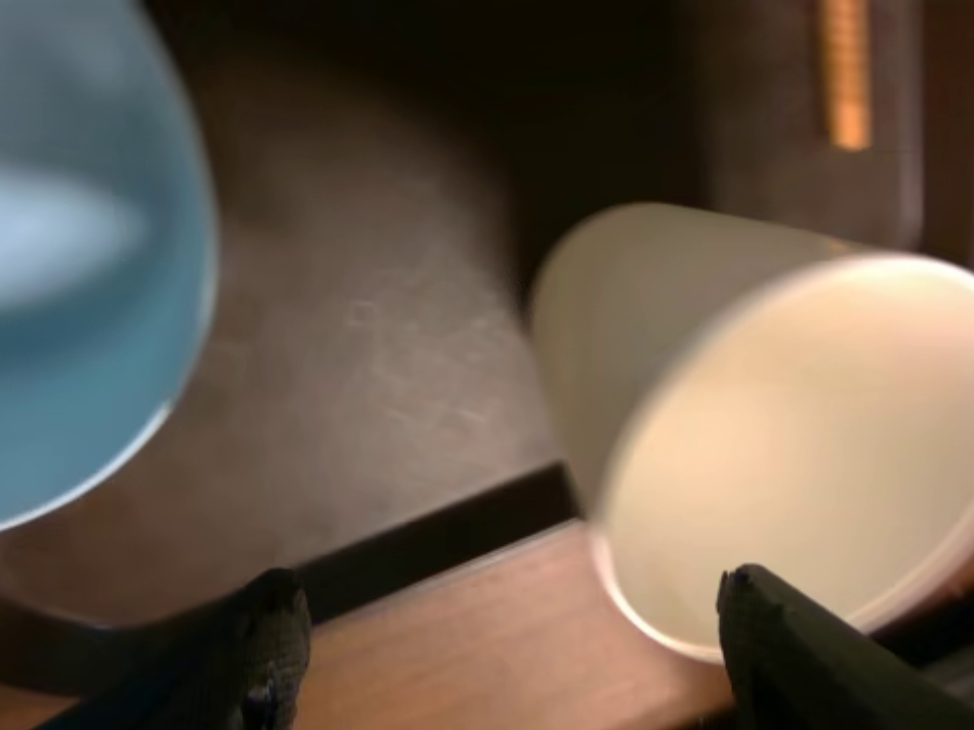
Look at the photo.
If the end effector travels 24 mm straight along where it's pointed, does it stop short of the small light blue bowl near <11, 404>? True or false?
True.
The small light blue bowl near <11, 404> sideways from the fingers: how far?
Left: 105 mm.
